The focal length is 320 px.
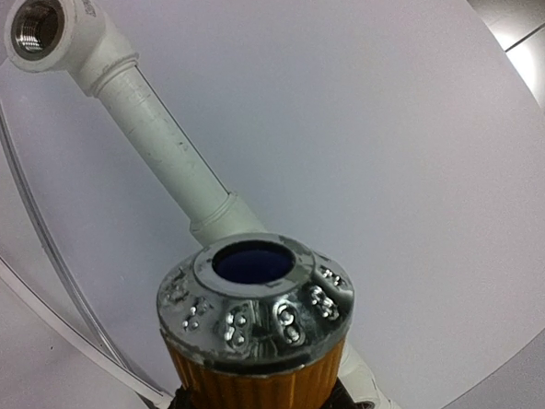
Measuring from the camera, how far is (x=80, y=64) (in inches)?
4.42

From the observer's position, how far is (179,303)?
0.061 metres

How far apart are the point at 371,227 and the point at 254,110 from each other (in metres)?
0.257

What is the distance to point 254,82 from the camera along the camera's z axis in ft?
1.583

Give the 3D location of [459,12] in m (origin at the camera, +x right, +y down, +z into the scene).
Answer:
(0.353, -0.356, 0.447)

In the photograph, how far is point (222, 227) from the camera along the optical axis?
154 mm

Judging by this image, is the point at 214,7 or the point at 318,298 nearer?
the point at 318,298

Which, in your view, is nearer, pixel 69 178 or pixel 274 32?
pixel 274 32

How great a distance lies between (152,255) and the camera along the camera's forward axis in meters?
0.505

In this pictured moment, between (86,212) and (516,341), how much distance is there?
0.855 meters

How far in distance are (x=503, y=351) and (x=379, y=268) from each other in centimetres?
33.0

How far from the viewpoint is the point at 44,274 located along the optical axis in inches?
17.35

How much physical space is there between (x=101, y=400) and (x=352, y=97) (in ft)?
2.056

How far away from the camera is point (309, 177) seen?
0.479 meters

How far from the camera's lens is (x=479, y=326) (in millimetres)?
458

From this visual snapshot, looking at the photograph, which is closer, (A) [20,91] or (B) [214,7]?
(B) [214,7]

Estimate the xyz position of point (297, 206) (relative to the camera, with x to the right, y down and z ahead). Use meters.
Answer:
(0.038, 0.003, 0.481)

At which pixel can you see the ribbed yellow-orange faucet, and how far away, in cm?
[257,356], 5.1 cm
